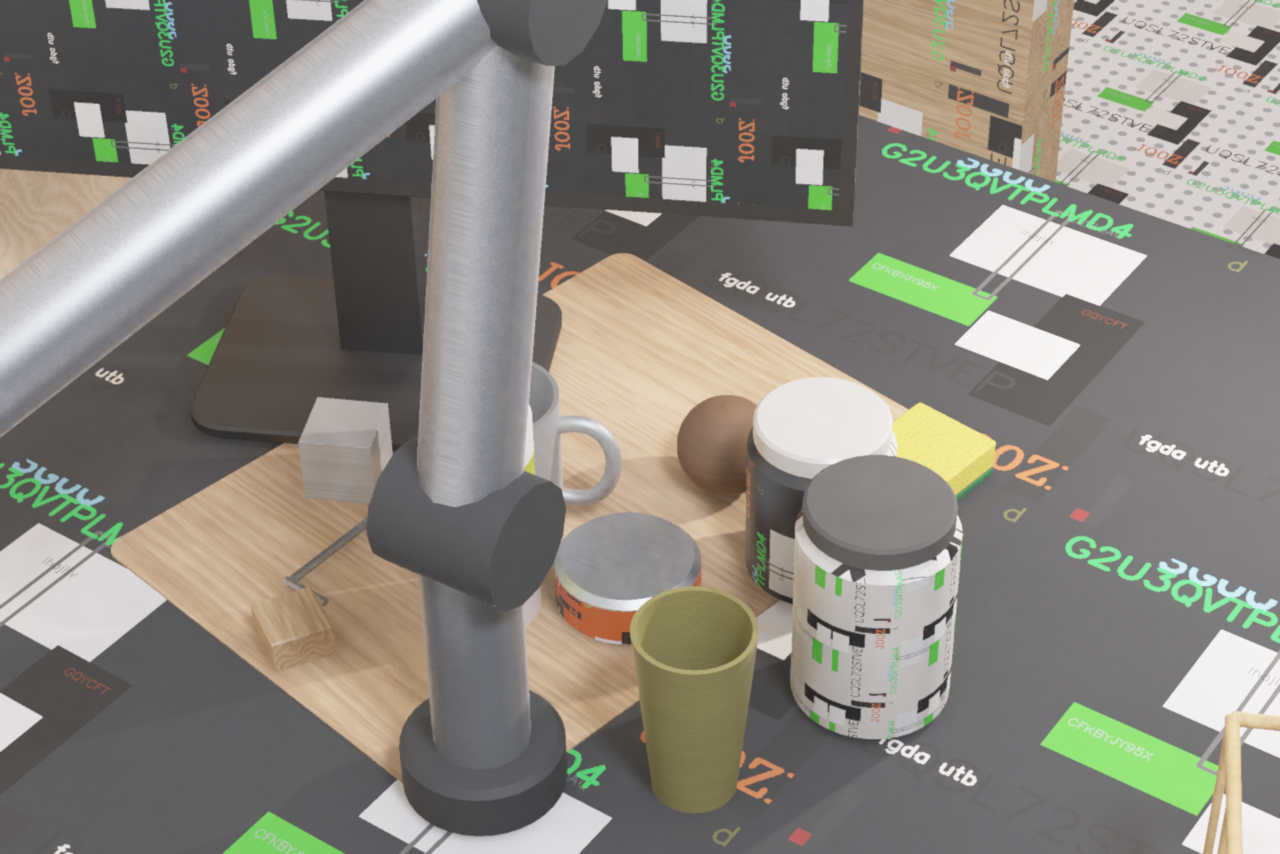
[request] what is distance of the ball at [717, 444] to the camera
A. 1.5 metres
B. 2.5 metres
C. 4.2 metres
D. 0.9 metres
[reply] A
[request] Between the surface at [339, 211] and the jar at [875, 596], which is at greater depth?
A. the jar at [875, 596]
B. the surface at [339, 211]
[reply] B
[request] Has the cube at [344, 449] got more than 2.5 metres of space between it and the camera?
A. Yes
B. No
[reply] B
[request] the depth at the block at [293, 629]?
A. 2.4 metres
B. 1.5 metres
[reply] B
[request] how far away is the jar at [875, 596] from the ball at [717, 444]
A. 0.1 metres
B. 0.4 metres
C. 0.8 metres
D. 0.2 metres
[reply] D
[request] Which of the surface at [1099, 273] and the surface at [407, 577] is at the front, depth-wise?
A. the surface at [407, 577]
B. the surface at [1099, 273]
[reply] A
